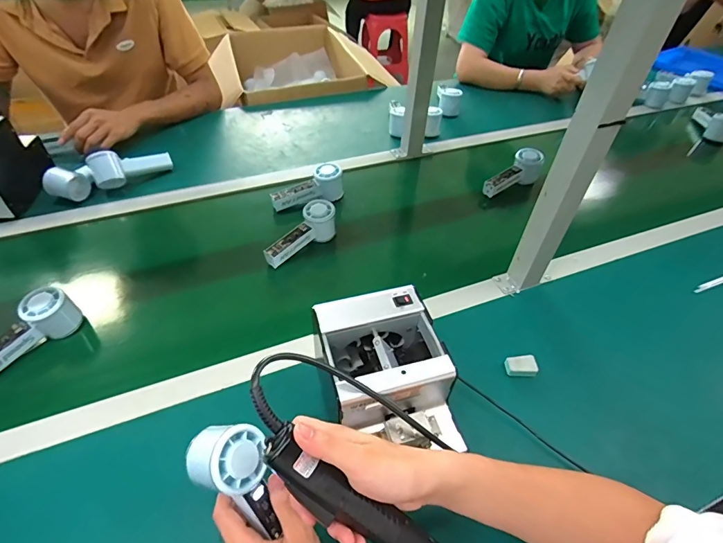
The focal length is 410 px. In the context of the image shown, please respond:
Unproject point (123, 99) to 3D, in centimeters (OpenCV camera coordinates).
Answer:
(-63.2, -45.7, 107.9)

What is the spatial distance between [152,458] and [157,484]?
33 millimetres

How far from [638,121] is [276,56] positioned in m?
1.247

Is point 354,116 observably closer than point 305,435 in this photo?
No

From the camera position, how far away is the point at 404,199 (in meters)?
0.951

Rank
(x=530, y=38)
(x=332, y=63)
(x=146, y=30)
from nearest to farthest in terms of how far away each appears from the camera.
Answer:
(x=146, y=30)
(x=530, y=38)
(x=332, y=63)

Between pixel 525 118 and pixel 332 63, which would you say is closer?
pixel 525 118

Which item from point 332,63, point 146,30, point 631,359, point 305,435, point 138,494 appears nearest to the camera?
point 305,435

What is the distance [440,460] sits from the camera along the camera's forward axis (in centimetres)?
35.1

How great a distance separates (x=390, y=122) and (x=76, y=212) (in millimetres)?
711

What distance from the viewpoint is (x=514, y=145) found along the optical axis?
41.50 inches

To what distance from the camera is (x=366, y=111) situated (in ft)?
3.666

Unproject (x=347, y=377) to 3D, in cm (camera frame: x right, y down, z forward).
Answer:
(-1.3, 10.1, 38.4)

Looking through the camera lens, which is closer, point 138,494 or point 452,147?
point 138,494

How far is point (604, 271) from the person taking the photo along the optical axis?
28.85 inches

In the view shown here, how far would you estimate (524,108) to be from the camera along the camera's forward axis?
1.173 metres

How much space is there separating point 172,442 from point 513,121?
1.104 meters

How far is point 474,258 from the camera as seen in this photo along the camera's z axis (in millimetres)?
966

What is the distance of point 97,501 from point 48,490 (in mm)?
57

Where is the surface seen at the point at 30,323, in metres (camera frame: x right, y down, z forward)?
(-0.453, 0.072, 0.557)

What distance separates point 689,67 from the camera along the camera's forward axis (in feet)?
4.468

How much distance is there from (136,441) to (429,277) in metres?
0.687

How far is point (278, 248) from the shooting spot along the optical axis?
2.280ft
